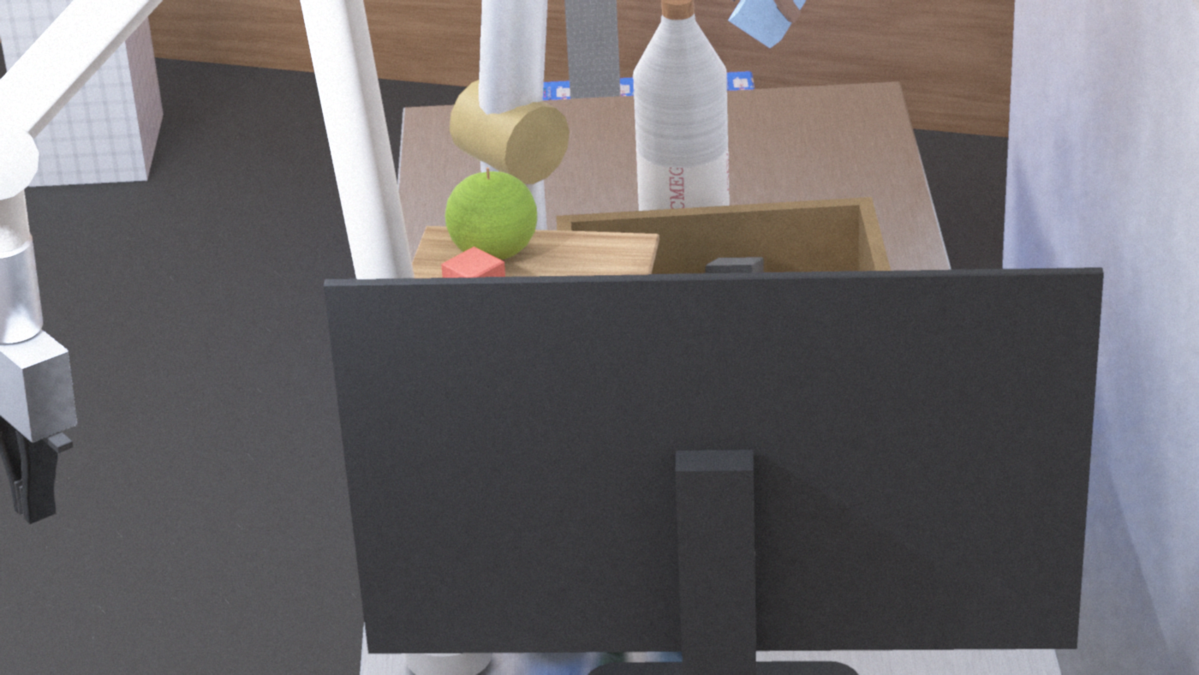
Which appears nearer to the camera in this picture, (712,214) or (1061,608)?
(1061,608)

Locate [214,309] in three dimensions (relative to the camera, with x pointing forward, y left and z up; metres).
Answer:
(4.285, 0.637, 0.046)

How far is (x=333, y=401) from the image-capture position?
13.260 ft

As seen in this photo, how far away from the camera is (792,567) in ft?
6.25

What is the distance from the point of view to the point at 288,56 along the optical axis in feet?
16.38

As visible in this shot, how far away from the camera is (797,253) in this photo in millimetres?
2474

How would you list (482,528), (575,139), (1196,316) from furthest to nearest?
(575,139) → (1196,316) → (482,528)

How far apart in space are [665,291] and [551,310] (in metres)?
0.08

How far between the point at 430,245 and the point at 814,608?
478 millimetres

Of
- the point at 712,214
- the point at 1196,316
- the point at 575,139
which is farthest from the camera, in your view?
the point at 575,139

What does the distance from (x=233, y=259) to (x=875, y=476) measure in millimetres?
2699

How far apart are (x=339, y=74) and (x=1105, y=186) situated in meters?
0.92

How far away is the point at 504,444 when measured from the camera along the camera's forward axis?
6.086ft

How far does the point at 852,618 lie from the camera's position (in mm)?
1929

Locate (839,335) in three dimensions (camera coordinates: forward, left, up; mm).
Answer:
(1793, -166, 1)

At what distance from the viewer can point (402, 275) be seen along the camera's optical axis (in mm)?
1878

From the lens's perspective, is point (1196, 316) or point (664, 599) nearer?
point (664, 599)

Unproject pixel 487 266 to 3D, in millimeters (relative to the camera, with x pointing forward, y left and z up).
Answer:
(2067, 89, 56)

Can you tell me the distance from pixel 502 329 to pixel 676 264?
2.264 feet

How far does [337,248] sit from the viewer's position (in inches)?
174.51

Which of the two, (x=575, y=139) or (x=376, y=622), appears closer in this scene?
(x=376, y=622)

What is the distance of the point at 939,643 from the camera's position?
6.358 feet

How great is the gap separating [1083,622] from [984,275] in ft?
3.21
